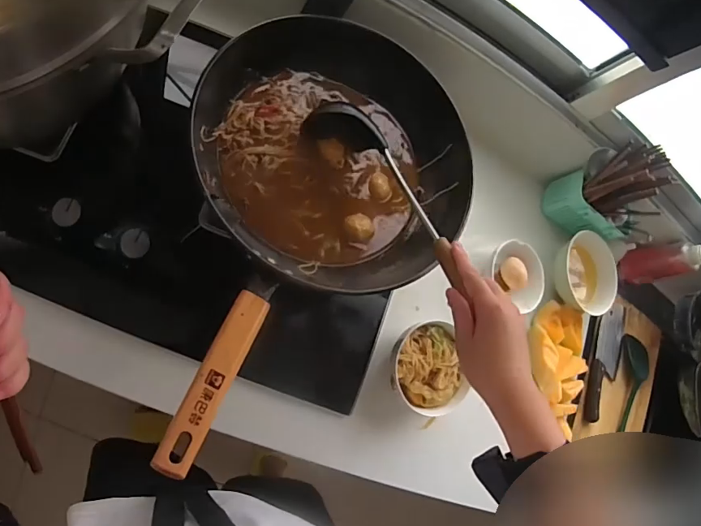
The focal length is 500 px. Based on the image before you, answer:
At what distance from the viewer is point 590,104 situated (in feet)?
2.159

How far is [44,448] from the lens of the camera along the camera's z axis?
1.051m

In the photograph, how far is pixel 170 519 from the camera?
1.343 feet

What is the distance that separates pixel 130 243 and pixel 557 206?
0.671 metres

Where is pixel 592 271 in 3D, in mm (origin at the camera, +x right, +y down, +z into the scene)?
(433, 5, 820)

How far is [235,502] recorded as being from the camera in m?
0.448

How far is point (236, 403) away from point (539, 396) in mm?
351

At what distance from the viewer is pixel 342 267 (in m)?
0.555

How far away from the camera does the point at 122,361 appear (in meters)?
0.534

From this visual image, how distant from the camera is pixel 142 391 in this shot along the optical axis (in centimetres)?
53.5

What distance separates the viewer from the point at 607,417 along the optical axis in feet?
2.712

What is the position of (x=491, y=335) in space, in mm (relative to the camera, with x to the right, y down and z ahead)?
(125, 61, 425)

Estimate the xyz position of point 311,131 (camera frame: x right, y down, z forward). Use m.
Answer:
(-0.042, -0.152, 0.559)

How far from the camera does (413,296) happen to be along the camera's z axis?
71.4 centimetres
